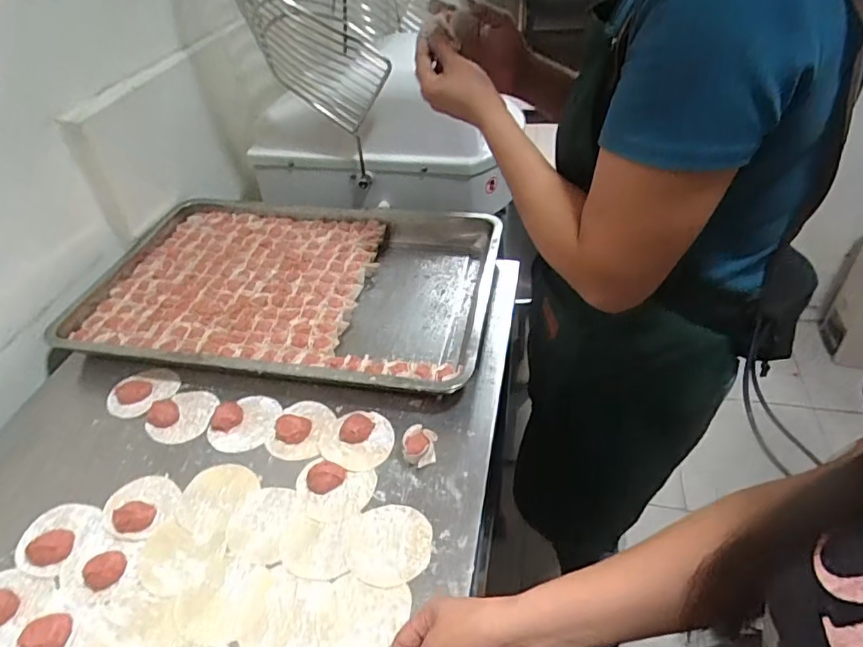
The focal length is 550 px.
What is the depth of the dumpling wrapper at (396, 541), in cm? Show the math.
Endpoints: (391, 504), (391, 587)
True span ~ 8.2 cm
Span in pixels = 587 - 504 = 83 px
Distance from the camera = focal length * true span / span in pixels = 550 * 8.2 / 83 = 54.3 cm
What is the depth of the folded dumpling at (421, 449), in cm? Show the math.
Endpoints: (419, 424), (419, 468)
True span ~ 4.9 cm
Span in pixels = 468 - 424 = 44 px
Distance from the camera = focal length * true span / span in pixels = 550 * 4.9 / 44 = 61.2 cm
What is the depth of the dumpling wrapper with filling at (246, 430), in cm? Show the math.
Endpoints: (207, 431), (281, 413)
True span ~ 9.1 cm
Span in pixels = sqrt((281 - 207)**2 + (431 - 413)**2) = 76 px
Distance from the camera = focal length * true span / span in pixels = 550 * 9.1 / 76 = 65.9 cm
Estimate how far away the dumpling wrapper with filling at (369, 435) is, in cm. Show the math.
Endpoints: (319, 441), (395, 441)
True span ~ 8.8 cm
Span in pixels = 395 - 319 = 76 px
Distance from the camera = focal length * true span / span in pixels = 550 * 8.8 / 76 = 63.7 cm
